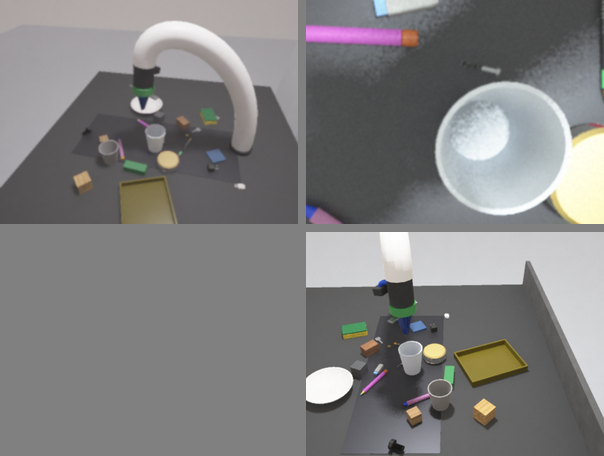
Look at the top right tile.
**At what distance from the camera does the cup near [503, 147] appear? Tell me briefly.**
The depth is 32.9 cm.

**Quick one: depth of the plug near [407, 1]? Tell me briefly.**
30.5 cm from the camera.

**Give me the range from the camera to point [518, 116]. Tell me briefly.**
Depth: 30.1 cm.

